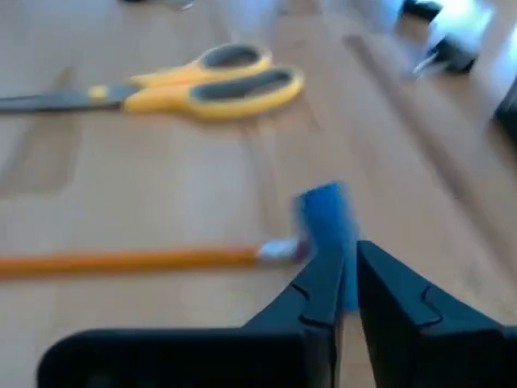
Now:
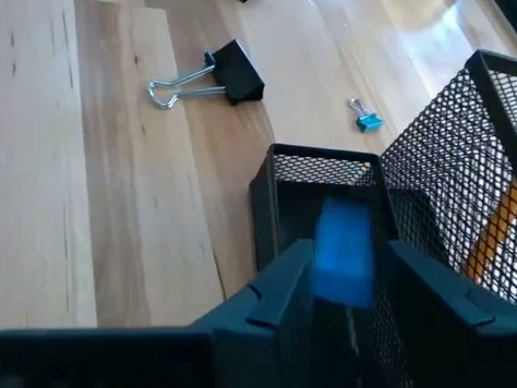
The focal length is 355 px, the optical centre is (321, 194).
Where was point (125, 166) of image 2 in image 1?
[412, 112]
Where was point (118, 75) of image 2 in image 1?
[381, 69]
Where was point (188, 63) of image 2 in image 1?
[415, 59]
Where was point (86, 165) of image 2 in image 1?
[390, 113]
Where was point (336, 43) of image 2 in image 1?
[503, 34]
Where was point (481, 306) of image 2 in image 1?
on the gripper
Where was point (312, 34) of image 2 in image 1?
[483, 32]
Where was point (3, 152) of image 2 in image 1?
[347, 110]
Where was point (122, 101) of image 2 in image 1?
[391, 81]
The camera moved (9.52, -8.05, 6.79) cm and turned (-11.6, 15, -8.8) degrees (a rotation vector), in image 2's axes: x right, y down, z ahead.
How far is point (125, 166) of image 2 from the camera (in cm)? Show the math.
Same point in image 1: (412, 112)
Lens distortion: small
Without the rotation = (412, 112) rotated by (11.6, -15, 8.8) degrees = (337, 45)
Shift in x = 337 - 125 = 212 px
Pixels from centre = 337 - 321 = 16 px
Depth = (focal length × move right - pixels from centre × move ahead) / shift = (355 × 9.52 - 16 × 6.79) / 212 = (3379.6 - 108.64) / 212 = 3270.96 / 212 = 15.4 cm
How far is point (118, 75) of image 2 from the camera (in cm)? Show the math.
Same point in image 1: (381, 69)
Lens distortion: small
Without the rotation = (381, 69) rotated by (11.6, -15, 8.8) degrees = (314, -12)
Shift in x = 314 - 118 = 196 px
Pixels from centre = 314 - 321 = -7 px
Depth = (focal length × move right - pixels from centre × move ahead) / shift = (355 × 9.52 - (-7) × 6.79) / 196 = (3379.6 - (-47.53)) / 196 = 3427.13 / 196 = 17.5 cm
